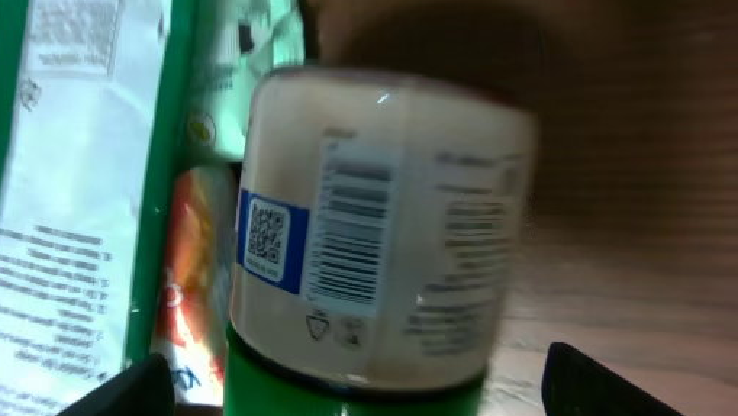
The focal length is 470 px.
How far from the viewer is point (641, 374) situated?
136 millimetres

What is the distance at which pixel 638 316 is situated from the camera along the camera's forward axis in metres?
0.135

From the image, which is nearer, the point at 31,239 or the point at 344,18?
the point at 31,239

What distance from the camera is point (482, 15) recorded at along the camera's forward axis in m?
0.139

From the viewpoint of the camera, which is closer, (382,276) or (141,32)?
(382,276)

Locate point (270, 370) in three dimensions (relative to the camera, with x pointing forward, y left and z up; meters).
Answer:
(0.088, 0.019, -0.031)

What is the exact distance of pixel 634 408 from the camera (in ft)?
0.226

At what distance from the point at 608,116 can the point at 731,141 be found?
0.030 m

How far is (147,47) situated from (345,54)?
0.059 meters

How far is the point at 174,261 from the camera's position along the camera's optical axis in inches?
5.08

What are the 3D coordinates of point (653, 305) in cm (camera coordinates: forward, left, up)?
(13.4, -8.0, -2.7)

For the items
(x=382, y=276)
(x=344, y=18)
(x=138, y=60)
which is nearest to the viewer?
(x=382, y=276)

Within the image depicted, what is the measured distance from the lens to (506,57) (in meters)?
0.139

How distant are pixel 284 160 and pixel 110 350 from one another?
0.253ft

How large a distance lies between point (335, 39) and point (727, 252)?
127mm

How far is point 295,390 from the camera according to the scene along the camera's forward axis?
0.086 meters

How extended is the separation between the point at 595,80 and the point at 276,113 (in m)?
0.093

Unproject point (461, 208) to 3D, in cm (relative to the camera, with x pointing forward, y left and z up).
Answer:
(8.5, -1.6, 0.0)

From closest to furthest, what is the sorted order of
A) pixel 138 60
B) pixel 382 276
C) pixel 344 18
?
pixel 382 276, pixel 138 60, pixel 344 18

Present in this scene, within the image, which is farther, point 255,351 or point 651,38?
point 651,38

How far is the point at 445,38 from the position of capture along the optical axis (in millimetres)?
142

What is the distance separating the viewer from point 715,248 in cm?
12.9
